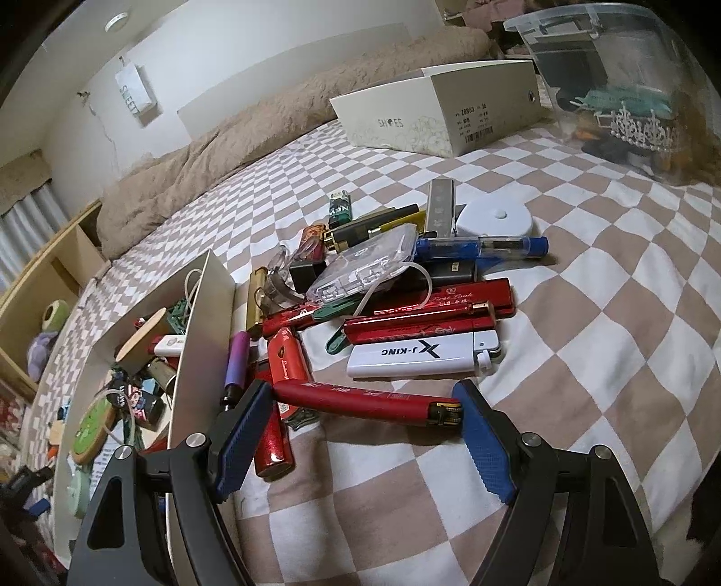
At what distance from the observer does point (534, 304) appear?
0.13 m

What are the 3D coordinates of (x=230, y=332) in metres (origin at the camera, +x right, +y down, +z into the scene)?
(-0.116, 0.020, 0.222)

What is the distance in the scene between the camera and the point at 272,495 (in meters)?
0.11

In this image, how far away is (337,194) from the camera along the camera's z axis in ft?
1.03

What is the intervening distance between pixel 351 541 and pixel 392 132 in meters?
0.47

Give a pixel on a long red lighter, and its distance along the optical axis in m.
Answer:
(361,399), 0.104 m

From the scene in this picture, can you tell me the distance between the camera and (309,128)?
81.4 centimetres

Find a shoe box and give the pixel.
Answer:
(433, 113)

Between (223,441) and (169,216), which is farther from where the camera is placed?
(169,216)

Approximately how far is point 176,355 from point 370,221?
20.1 cm

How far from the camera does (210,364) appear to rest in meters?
0.17

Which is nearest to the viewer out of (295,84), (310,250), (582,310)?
(582,310)

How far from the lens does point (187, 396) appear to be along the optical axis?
0.418 ft

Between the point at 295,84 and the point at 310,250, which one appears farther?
the point at 295,84

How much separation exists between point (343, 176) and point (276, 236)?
0.15 meters

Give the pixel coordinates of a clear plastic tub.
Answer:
[631,90]

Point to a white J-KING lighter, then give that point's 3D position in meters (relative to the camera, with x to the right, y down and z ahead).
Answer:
(424,356), at (0.029, 0.022, 0.128)

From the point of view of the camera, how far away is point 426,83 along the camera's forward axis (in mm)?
237

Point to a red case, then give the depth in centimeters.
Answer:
[451,293], 14.7 centimeters

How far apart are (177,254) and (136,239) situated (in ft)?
2.08

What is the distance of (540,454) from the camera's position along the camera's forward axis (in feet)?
0.20

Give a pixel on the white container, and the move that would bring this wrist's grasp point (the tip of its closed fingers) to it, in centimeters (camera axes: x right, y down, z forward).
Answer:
(198, 325), offset (-11.8, -2.6, 4.4)

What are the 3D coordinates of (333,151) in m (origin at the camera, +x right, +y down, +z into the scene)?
(-0.064, -0.340, 0.524)
